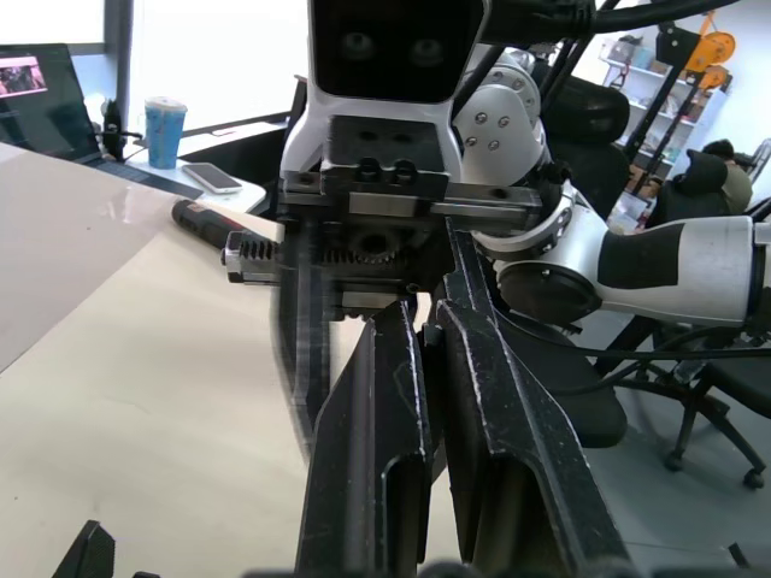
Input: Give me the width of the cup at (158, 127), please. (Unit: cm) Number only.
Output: 7.2
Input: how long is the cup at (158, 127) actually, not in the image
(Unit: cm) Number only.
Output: 14.9
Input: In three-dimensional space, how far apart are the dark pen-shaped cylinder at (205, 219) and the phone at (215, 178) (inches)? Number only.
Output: 19.7
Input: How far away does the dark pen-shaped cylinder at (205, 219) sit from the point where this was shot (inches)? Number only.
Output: 22.3
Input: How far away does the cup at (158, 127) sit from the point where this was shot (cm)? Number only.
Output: 98.4
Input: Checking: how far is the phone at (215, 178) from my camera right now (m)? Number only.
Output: 1.017
